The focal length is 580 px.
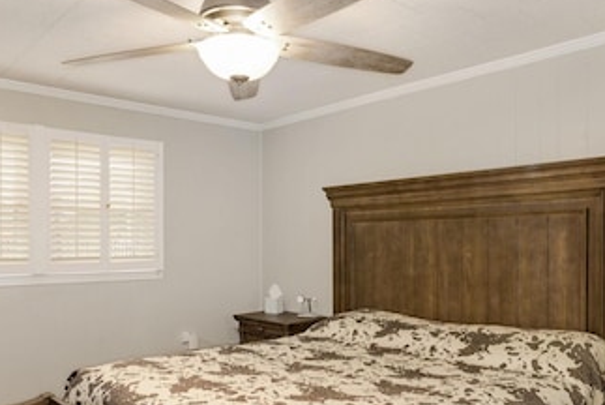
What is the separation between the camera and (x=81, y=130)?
14.5 feet

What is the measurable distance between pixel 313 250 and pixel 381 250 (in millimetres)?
823

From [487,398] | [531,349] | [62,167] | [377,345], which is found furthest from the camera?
[62,167]

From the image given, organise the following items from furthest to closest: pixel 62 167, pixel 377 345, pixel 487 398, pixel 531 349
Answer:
pixel 62 167 > pixel 377 345 > pixel 531 349 > pixel 487 398

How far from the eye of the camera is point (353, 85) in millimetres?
4286

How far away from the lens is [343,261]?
4528 mm

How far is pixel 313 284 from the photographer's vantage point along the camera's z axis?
4.88 m

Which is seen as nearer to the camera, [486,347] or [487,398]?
[487,398]

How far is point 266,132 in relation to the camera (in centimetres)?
551

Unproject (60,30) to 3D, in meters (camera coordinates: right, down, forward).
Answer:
(-1.29, -0.90, 3.17)

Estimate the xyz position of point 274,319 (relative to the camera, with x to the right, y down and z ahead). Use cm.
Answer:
(-23, 94, 458)

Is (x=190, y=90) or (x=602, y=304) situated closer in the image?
(x=602, y=304)

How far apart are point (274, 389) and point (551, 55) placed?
2.52 metres

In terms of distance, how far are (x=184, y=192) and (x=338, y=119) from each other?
56.1 inches

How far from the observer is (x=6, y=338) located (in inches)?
155

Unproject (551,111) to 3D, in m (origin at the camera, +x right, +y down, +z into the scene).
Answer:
(1.47, -0.53, 3.53)

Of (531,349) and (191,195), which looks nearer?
(531,349)

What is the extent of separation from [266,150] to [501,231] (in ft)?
8.33

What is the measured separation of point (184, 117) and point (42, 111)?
1160 mm

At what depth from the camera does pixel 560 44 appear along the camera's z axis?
3465mm

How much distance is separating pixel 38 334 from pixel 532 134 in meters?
3.60

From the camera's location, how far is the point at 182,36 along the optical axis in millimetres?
3285

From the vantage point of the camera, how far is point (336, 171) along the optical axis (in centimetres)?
479
